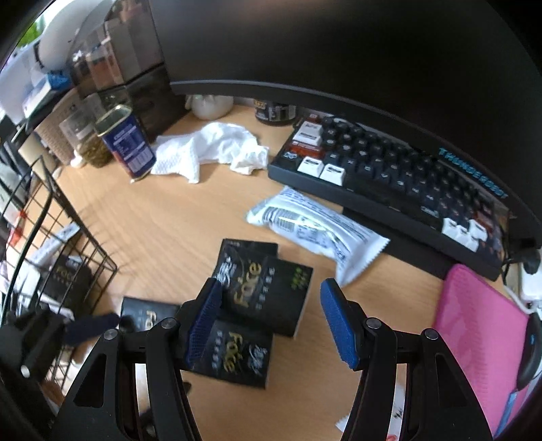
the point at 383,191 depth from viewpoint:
17.7 cm
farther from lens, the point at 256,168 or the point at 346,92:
the point at 256,168
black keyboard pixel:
389,176
